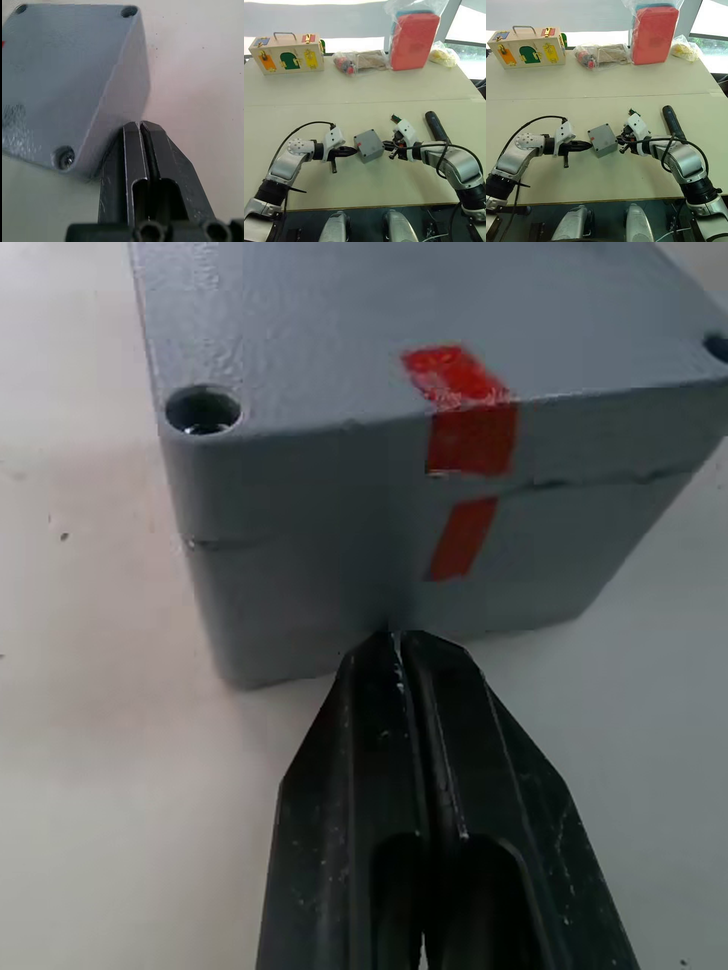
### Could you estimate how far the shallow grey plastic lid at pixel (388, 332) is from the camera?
2.7 inches

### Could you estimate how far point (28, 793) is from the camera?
3.6 inches

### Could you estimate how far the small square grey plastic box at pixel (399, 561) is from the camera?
3.2 inches

